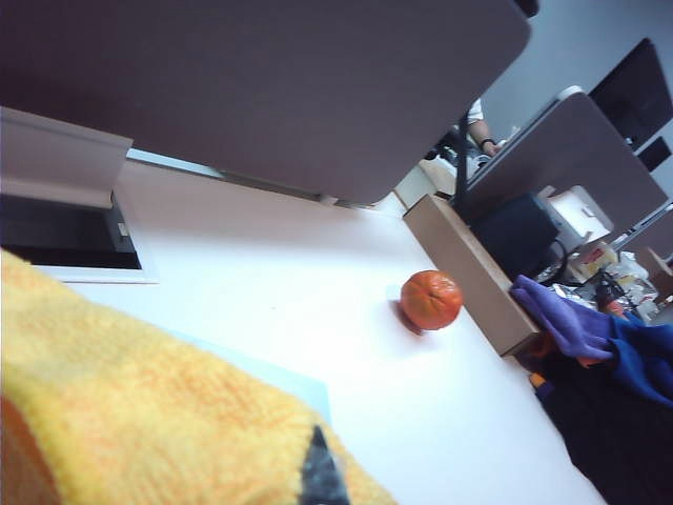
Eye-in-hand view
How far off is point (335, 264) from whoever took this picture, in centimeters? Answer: 61.8 cm
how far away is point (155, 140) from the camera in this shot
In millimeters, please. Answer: 471 mm
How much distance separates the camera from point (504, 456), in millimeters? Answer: 561 mm
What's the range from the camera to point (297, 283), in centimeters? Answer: 53.0 cm
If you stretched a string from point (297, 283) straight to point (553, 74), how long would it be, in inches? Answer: 128.8 in
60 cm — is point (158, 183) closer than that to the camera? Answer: Yes
